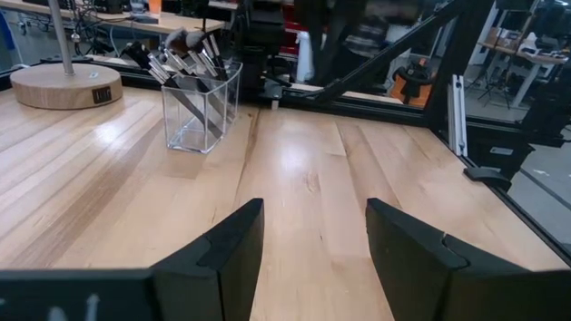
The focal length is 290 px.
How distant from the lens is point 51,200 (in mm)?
261

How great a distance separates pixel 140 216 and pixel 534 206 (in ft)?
8.24

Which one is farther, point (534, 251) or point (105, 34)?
point (105, 34)

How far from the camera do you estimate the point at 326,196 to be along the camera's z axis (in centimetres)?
32.8

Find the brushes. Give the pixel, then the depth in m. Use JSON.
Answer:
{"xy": [183, 64], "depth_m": 0.375}

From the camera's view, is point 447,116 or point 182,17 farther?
point 182,17

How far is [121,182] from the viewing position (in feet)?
0.98

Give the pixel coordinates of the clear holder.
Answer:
(191, 129)

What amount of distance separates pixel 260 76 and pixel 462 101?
1.185 feet

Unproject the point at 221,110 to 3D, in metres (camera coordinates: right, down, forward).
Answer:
(-0.082, -0.065, 0.379)

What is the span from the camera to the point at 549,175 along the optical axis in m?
2.44

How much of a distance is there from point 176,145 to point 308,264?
0.23 metres

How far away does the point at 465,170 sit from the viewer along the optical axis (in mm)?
426

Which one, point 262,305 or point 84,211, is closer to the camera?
point 262,305

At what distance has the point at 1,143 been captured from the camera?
32.7cm

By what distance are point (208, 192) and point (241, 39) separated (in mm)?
299

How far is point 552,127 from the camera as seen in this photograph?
0.57 meters

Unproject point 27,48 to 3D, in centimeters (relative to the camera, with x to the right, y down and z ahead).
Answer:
(-216.4, -94.2, 247.7)

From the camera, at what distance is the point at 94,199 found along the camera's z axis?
0.27 m
